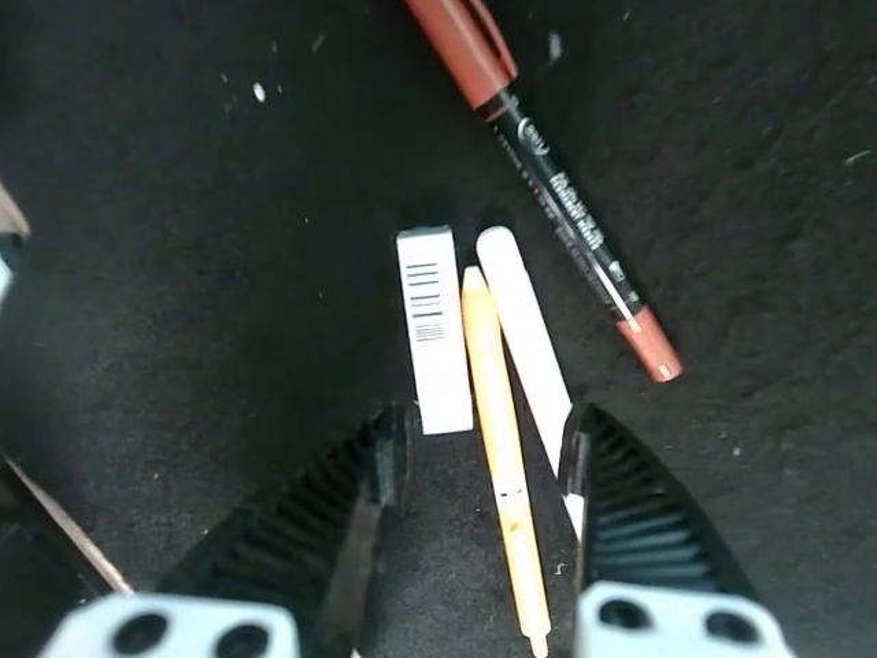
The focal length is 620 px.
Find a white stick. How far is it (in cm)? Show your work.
Location: (528, 343)
Opposite edges: (512, 356), (550, 343)
Apparent span = √((550 − 512)² + (356 − 343)²) = 40 px
True span ≈ 1.3 cm
Depth = focal length × true span / apparent span = 620 × 1.3 / 40 = 20.1 cm
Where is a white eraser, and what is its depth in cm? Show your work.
Location: (432, 329)
Opposite edges: (423, 228), (446, 434)
Apparent span = √((446 − 423)² + (434 − 228)²) = 207 px
True span ≈ 6.6 cm
Depth = focal length × true span / apparent span = 620 × 6.6 / 207 = 19.8 cm
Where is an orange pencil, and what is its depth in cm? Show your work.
Location: (496, 439)
Opposite edges: (488, 465), (522, 460)
Apparent span = √((522 − 488)² + (465 − 460)²) = 34 px
True span ≈ 1.1 cm
Depth = focal length × true span / apparent span = 620 × 1.1 / 34 = 20.1 cm
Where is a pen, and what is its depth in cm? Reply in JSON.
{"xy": [548, 178], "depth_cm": 17.9}
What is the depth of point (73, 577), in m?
0.217
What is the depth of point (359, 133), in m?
0.182
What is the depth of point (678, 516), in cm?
9.5
